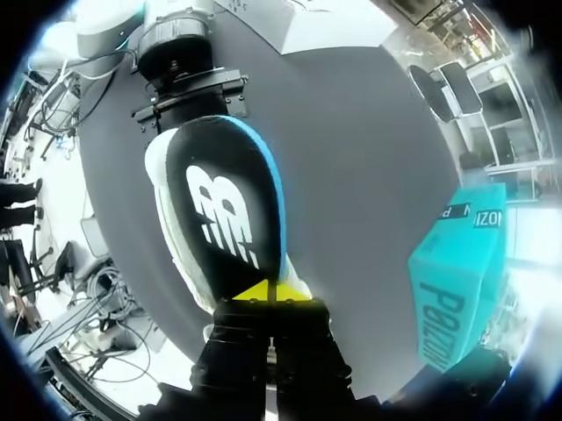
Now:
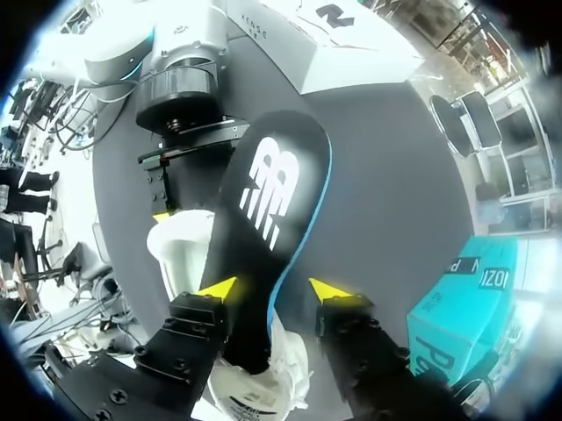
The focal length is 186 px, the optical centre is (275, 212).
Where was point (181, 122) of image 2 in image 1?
[179, 63]
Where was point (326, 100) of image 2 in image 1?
[305, 59]
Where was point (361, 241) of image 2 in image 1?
[352, 181]
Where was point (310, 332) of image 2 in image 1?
[313, 281]
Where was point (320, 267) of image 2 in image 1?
[314, 206]
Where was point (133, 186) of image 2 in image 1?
[120, 149]
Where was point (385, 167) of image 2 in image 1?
[367, 115]
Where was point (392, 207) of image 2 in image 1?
[378, 151]
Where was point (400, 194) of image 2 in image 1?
[384, 139]
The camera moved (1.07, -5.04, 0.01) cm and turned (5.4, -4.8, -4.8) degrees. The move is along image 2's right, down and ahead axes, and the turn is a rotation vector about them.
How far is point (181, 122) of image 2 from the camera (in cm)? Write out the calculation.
Match in image 1: (179, 63)
Lens distortion: too large to triangulate
Depth by eye ≈ 12.2 cm
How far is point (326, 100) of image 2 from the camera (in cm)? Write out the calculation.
Match in image 1: (305, 59)
Lens distortion: too large to triangulate
Depth by eye ≈ 24.3 cm
